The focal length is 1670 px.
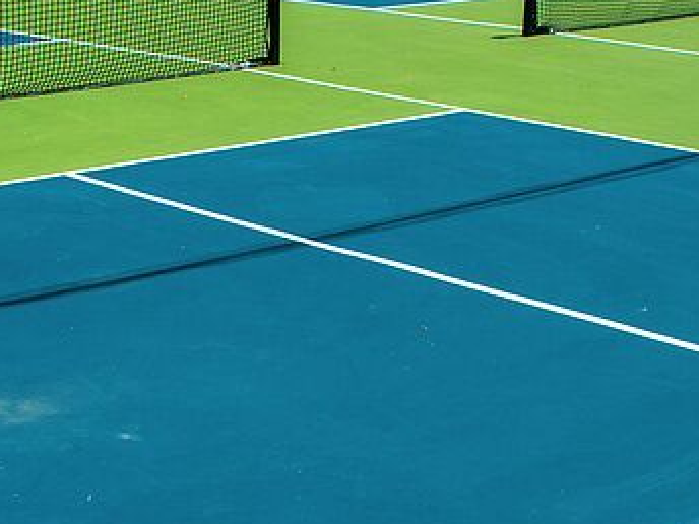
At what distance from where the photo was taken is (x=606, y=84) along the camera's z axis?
1881cm

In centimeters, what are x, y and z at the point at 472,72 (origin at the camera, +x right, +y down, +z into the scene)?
(141, -216, 1935)

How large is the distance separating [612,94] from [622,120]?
147 cm

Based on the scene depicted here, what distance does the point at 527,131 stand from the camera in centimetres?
1616

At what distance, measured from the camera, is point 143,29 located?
21782 millimetres

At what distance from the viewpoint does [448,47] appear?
21075mm

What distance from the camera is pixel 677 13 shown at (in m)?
25.0

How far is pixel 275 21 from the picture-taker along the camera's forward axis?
1927cm

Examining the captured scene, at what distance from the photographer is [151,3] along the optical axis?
80.4 ft

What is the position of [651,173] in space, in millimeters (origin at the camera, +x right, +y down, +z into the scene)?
(2605, -758, 14525)

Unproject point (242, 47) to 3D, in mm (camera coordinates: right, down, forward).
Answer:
(-1291, -2586, 20512)

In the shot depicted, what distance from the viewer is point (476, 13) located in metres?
24.4

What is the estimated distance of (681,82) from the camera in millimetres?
19064
